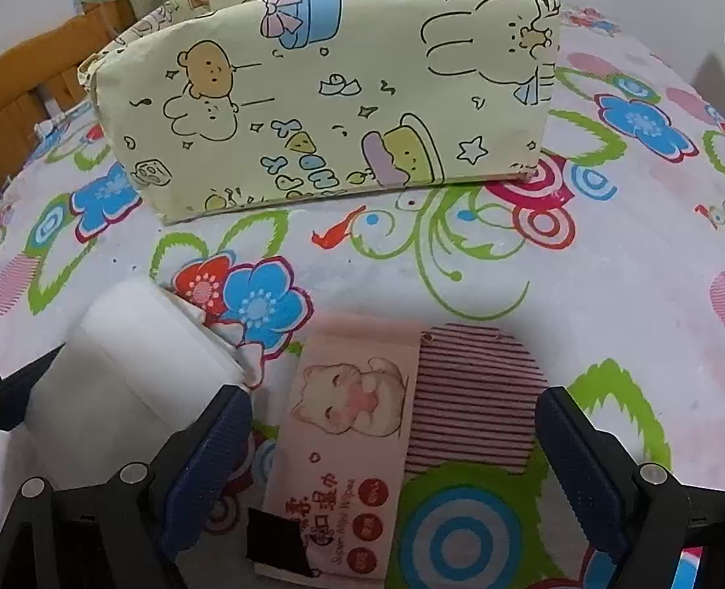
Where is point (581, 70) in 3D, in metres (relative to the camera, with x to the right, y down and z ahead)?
(0.179, -0.187, 0.253)

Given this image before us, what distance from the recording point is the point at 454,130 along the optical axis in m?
0.149

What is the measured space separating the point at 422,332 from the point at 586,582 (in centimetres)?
10.5

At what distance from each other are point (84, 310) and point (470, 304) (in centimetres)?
18.6

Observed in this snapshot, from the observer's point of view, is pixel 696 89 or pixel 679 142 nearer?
pixel 679 142

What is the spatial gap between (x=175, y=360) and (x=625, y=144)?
260 millimetres

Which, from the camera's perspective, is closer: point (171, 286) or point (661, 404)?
point (661, 404)

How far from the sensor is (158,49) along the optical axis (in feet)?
0.357

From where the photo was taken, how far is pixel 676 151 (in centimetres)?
18.6

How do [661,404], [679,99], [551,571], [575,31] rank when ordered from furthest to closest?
1. [575,31]
2. [679,99]
3. [661,404]
4. [551,571]

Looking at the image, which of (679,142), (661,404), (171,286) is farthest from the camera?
(679,142)

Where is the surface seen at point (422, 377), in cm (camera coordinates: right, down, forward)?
(2.0, 2.8, 13.0)

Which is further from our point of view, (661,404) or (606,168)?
(606,168)

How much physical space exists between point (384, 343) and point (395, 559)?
2.83 inches

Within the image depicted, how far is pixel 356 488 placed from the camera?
10.5cm

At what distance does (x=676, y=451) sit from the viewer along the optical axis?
98mm

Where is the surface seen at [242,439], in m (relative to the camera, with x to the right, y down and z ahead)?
(-0.036, 0.043, 0.109)

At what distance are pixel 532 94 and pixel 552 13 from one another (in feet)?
0.120

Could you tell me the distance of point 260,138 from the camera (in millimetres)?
149

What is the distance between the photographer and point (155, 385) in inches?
4.65

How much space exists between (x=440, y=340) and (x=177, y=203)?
5.42 inches

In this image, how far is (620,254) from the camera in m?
0.147

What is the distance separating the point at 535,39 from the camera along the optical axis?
0.113 meters
